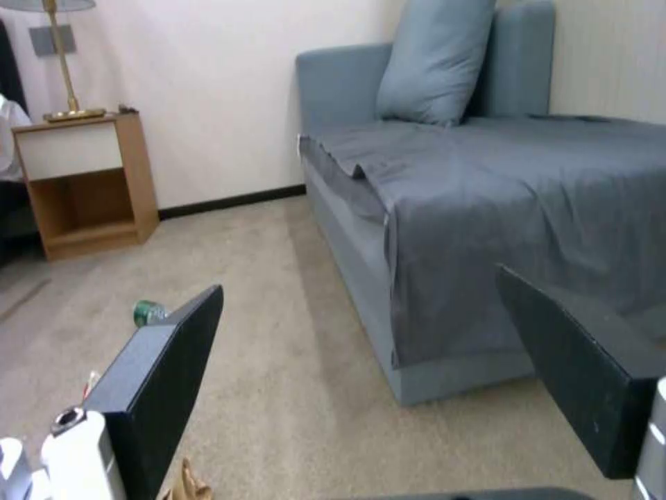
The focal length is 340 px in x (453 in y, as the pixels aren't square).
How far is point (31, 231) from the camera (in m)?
1.606
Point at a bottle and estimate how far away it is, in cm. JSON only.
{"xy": [148, 312], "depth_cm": 91.9}
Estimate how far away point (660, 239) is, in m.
0.563
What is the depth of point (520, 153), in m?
0.679
